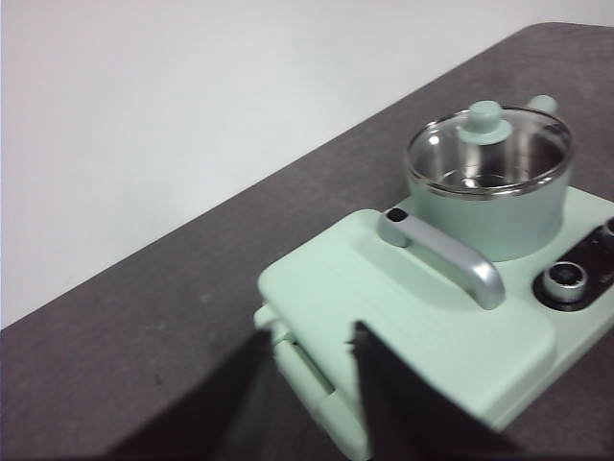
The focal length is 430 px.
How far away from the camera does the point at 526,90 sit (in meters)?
0.785

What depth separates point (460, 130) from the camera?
0.440 metres

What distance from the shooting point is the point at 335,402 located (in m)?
0.342

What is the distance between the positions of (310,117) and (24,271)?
52.0 centimetres

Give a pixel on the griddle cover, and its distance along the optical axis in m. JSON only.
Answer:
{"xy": [403, 326], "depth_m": 0.368}

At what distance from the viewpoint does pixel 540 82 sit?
79.6 centimetres

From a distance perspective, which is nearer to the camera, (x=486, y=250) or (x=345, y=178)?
(x=486, y=250)

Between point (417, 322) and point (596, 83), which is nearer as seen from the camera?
point (417, 322)

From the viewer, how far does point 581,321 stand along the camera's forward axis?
36.5cm

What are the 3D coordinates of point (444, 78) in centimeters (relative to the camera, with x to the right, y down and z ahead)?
(27.2, -31.9, 91.4)

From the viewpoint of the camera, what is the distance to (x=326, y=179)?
2.427 ft

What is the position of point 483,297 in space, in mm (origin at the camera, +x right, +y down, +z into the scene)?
(137, 54, 354)

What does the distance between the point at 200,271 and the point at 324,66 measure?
0.417 metres

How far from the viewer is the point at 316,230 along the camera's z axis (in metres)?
0.642

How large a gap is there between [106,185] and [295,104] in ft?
1.113

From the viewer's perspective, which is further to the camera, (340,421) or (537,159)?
(537,159)

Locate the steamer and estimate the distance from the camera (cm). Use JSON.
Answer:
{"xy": [494, 206], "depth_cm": 39.0}

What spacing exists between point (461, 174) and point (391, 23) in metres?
0.442

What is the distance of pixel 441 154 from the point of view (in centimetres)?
50.5
